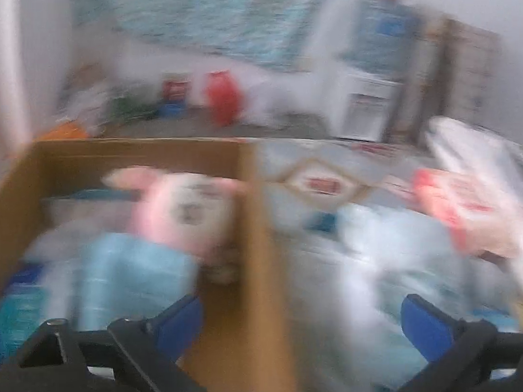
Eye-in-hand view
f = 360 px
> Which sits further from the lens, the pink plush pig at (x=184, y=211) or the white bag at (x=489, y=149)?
white bag
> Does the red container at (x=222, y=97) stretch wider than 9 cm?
Yep
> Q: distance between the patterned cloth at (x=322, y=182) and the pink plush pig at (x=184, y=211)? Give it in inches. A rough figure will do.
12
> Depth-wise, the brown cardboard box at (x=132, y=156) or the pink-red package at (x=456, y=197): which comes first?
brown cardboard box
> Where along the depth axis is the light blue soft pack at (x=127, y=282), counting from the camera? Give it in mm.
295
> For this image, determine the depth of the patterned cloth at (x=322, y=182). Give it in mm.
591
